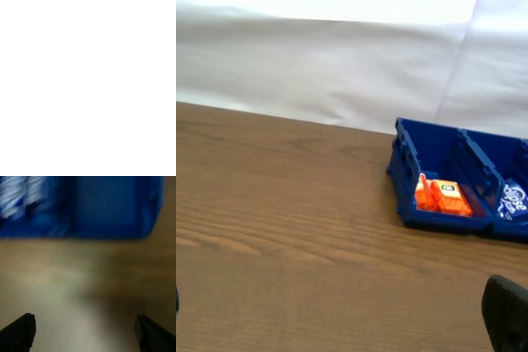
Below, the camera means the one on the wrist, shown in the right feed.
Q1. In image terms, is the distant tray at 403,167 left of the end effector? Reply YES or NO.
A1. NO.

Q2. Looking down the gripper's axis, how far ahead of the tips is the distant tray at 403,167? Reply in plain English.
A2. The along-axis distance from the fingertips to the distant tray at 403,167 works out to 310 mm.

